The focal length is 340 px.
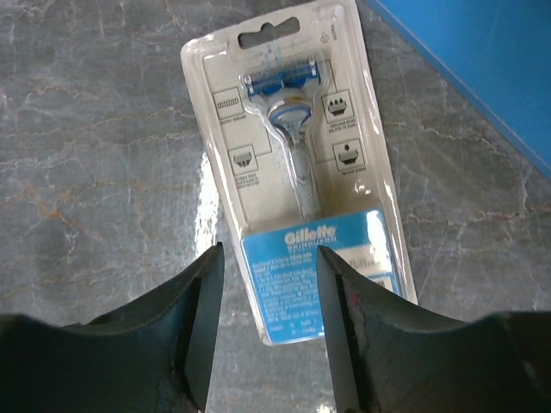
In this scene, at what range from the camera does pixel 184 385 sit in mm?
83

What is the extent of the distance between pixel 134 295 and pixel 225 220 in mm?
88

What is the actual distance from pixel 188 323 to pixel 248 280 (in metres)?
0.135

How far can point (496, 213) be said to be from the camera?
0.192 m

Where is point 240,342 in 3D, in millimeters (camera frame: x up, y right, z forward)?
(-93, -23, 231)

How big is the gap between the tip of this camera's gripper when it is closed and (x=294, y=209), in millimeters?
64

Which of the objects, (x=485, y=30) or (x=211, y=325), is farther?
(x=485, y=30)

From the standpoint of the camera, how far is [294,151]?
19.0 cm

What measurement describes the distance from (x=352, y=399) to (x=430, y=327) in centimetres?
3.3

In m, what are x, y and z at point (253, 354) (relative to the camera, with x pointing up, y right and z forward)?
(-0.101, -0.014, 0.231)

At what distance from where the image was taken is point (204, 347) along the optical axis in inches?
4.19

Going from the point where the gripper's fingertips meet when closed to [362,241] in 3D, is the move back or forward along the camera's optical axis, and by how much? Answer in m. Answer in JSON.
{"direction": "forward", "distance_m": 0.035}

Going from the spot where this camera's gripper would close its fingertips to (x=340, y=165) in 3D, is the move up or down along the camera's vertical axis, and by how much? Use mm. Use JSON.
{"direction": "up", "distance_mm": 45}

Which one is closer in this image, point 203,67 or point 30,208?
point 203,67

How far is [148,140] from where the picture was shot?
0.703 ft

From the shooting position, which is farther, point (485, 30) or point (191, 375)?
point (485, 30)

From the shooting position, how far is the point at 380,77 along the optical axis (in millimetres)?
188

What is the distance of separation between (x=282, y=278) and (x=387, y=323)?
131mm

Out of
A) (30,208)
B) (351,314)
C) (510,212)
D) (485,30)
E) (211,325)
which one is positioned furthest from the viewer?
(30,208)

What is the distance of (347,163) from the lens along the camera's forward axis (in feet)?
0.650

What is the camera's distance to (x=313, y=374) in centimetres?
22.7

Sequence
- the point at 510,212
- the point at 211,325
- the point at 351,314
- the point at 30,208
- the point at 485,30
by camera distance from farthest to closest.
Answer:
1. the point at 30,208
2. the point at 510,212
3. the point at 485,30
4. the point at 211,325
5. the point at 351,314

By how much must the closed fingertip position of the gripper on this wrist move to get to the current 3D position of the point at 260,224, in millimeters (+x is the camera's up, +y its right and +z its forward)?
(10, -7, 63)

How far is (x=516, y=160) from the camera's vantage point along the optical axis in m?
0.186

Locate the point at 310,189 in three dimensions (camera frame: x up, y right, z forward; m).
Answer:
(0.010, 0.020, 0.191)

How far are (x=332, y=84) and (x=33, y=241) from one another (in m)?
0.232

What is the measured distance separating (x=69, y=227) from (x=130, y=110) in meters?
0.094
